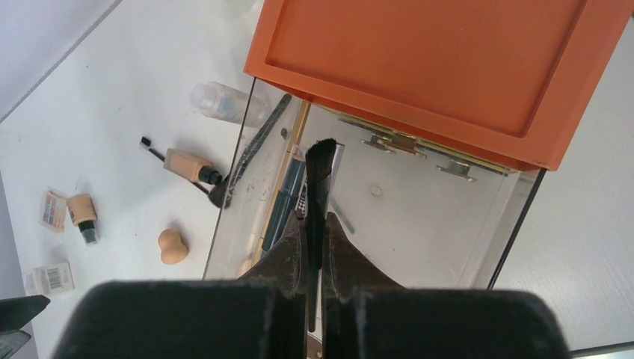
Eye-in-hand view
i need the depth for pixel (16, 51)
Tell me briefly.
62.9 centimetres.

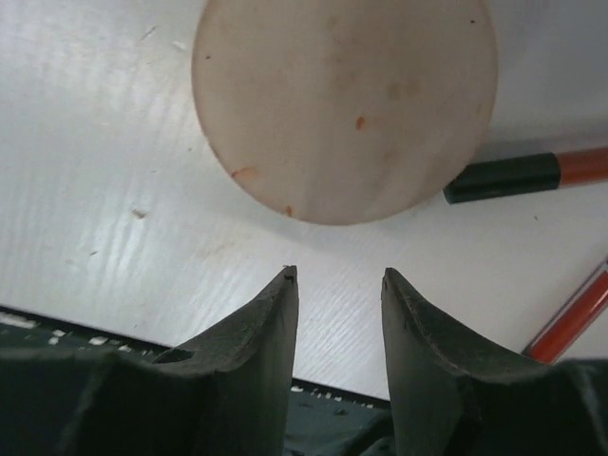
i need the depth for pixel (528, 171)
Tell me briefly.
13.5 centimetres.

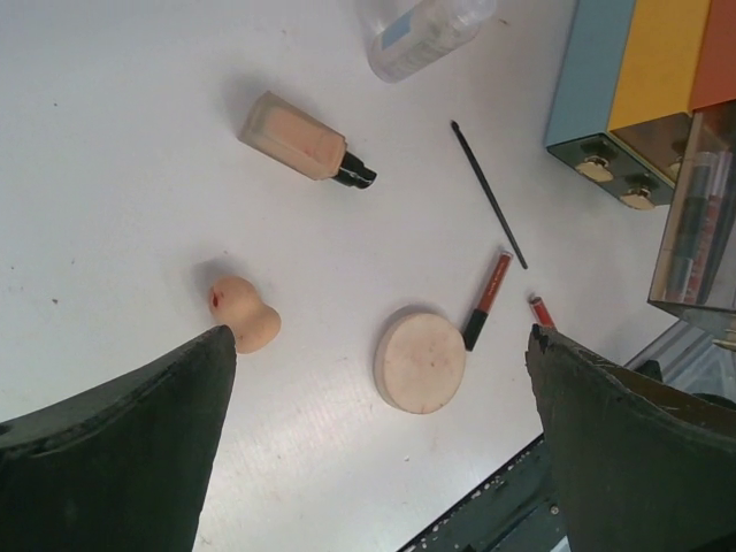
i need the depth for pixel (240, 208)
Tell me briefly.
35.5 centimetres.

